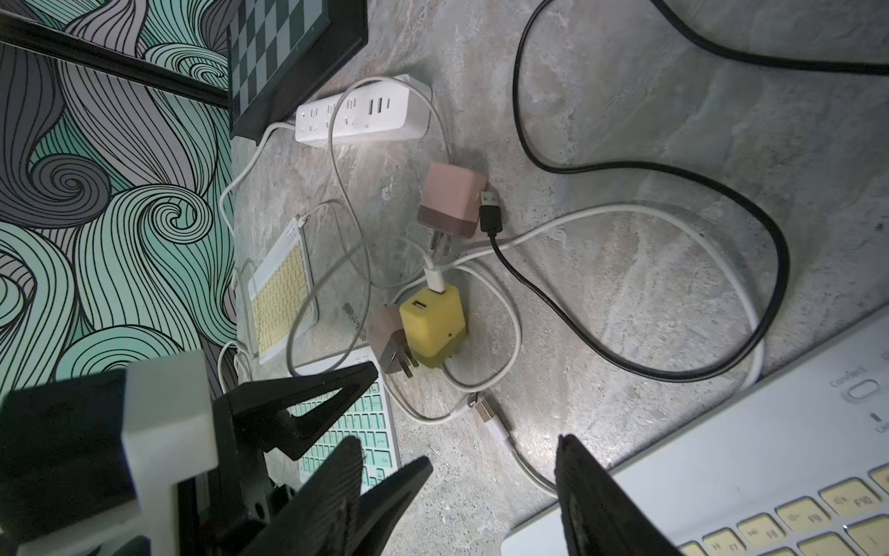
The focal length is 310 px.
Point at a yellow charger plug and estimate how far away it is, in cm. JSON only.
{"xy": [433, 319], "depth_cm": 21.7}
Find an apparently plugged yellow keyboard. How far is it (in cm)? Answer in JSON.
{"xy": [279, 286], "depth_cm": 49.2}
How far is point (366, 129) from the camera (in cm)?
28.5
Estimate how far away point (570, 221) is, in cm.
18.9
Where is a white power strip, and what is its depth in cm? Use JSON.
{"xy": [384, 112], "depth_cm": 26.7}
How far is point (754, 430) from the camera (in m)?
0.135
